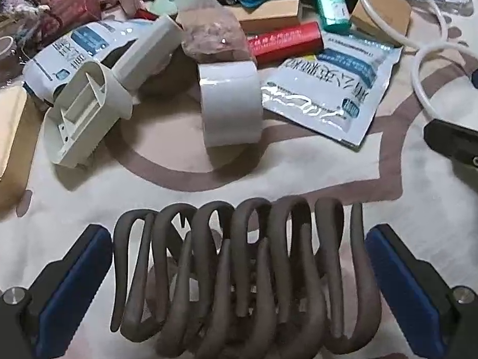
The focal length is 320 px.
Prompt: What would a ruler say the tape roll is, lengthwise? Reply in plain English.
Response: Measured along its longest side, the tape roll is about 4.1 cm.

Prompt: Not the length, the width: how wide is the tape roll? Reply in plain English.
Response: Side to side, the width of the tape roll is about 2.8 cm.

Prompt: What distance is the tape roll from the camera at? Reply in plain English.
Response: In camera coordinates, the tape roll has a depth of 14.6 cm.

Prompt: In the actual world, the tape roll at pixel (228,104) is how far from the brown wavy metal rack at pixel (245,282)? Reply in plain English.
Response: The distance from the tape roll to the brown wavy metal rack is 7.9 cm.

